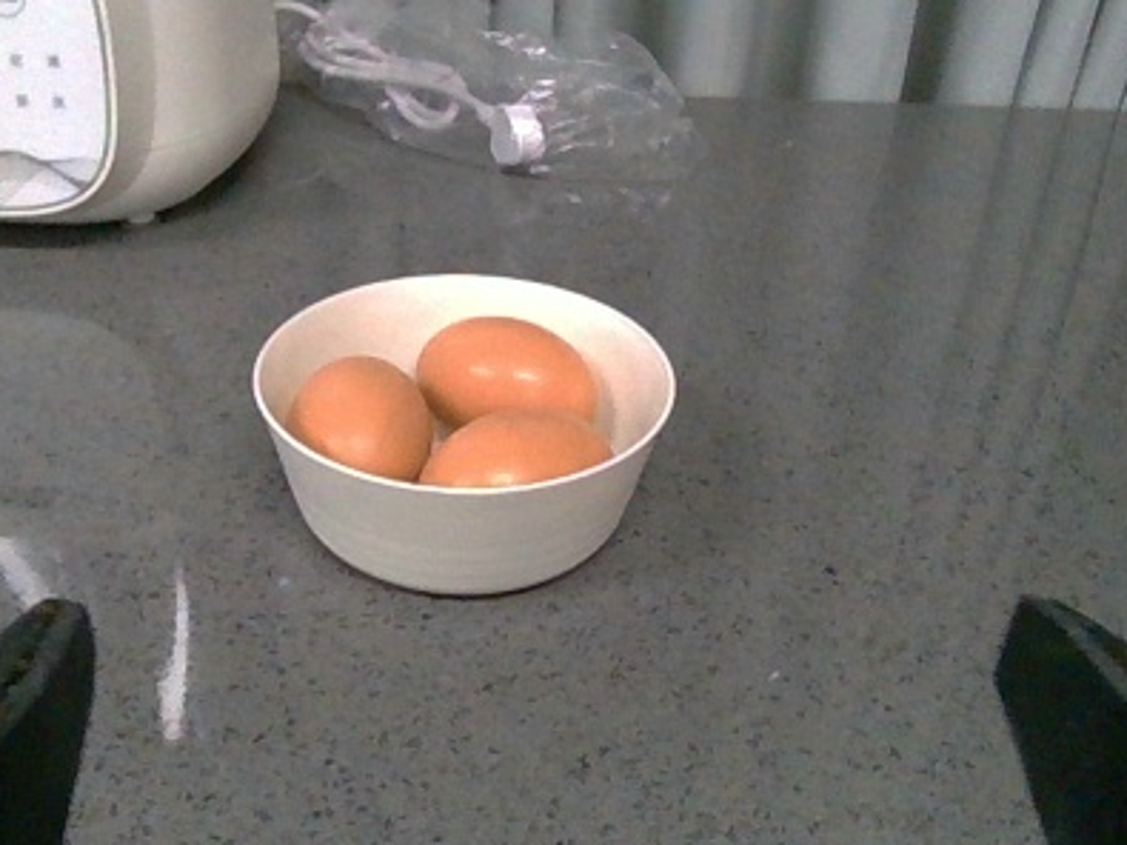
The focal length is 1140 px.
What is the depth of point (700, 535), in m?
0.34
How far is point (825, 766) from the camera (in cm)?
26.3
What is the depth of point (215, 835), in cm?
24.6
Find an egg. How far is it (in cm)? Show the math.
Location: (506, 446)
Opposite edges: (435, 448), (609, 448)
Size in the image = 609 - 435 = 174 px
True size ≈ 4.7 cm
Depth = focal length * true size / size in the image = 1140 * 4.7 / 174 = 30.8 cm
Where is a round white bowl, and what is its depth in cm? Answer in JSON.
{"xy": [437, 540], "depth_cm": 28.8}
